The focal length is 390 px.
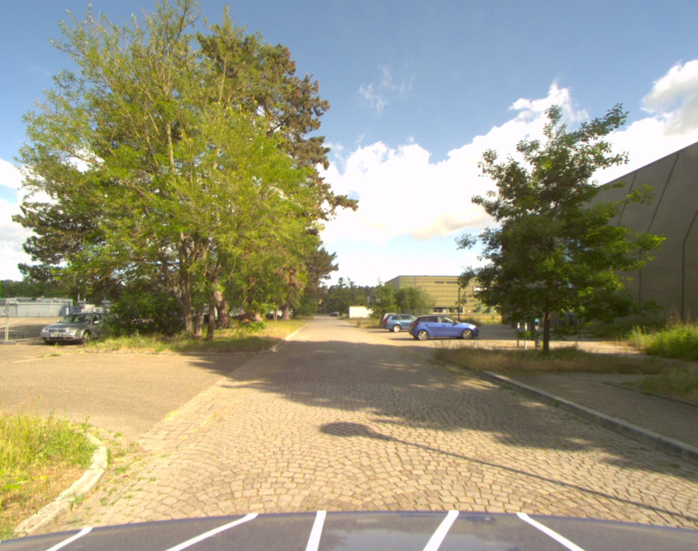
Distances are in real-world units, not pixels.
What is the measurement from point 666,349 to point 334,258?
37973 mm

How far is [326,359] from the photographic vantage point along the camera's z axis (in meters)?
13.4

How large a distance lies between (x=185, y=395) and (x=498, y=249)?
940cm

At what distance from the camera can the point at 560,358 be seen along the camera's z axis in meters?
11.7

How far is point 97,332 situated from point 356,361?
42.0ft

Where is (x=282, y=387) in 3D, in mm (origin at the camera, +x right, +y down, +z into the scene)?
(-1513, 2503, 8379)

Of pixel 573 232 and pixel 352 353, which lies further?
pixel 352 353

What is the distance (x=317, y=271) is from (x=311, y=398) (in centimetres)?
4115

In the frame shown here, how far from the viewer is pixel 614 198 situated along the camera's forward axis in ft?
90.3

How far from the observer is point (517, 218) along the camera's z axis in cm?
1099

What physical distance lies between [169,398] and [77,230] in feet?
59.1

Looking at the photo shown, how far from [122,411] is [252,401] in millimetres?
2214

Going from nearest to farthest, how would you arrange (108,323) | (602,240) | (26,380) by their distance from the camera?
(26,380)
(602,240)
(108,323)

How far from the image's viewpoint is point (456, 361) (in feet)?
40.7

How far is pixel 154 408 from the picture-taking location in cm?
648

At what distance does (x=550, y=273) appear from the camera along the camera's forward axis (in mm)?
9962

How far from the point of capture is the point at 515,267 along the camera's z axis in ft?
36.6

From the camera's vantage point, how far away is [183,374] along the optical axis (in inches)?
385

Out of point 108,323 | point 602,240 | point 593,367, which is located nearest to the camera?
point 593,367

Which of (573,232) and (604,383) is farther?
(573,232)

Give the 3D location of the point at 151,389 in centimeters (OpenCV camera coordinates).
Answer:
(-426, 244, 790)

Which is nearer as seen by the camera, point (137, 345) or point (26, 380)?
point (26, 380)

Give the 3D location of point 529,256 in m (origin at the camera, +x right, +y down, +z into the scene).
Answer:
(4.77, -0.45, 11.00)
